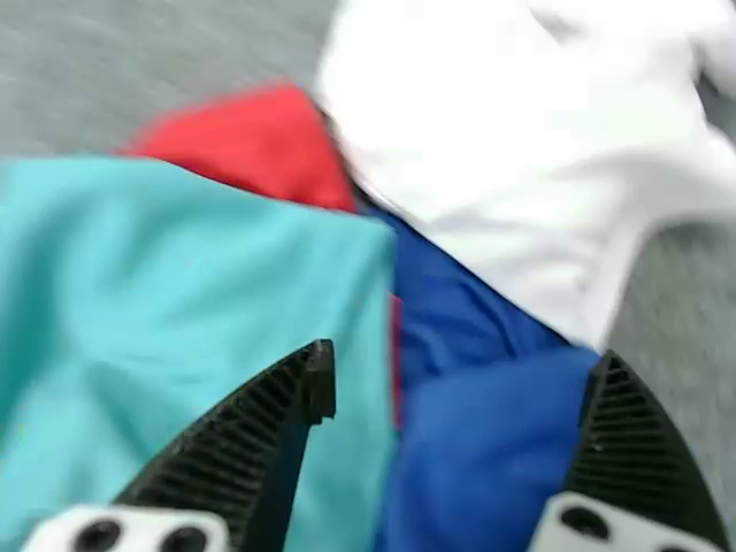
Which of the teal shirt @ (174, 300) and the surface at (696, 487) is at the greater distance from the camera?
The teal shirt @ (174, 300)
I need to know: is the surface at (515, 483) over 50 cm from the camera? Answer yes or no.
No
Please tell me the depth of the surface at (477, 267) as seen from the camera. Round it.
22 cm
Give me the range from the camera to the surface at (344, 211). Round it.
23 cm
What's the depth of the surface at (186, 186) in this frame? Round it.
21 cm
